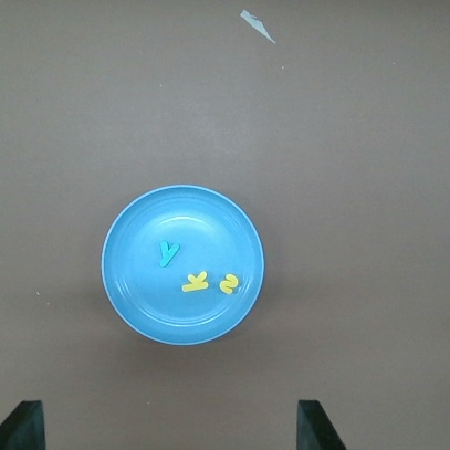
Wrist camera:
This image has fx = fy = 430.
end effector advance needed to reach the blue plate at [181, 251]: 376 millimeters
